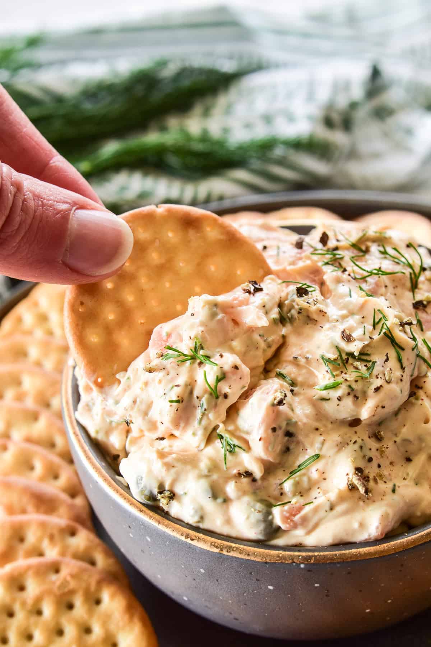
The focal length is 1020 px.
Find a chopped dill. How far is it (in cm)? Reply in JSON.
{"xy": [227, 446], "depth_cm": 26.9}
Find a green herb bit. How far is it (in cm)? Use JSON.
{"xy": [371, 271], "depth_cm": 29.8}
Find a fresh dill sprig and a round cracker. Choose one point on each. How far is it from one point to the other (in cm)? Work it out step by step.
Fresh dill sprig: at (406, 263), depth ≈ 30.6 cm
Round cracker: at (156, 284), depth ≈ 30.2 cm
Offset in the image plane ≈ 7.5 cm
Depth offset = 30.6 - 30.2 = 0.4 cm
Straight-line distance = √(offset in the image plane² + depth offset²) = √(7.5² + 0.4²) = 7.5 cm
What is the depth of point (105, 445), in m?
0.292
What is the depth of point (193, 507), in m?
0.268
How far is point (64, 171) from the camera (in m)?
0.334
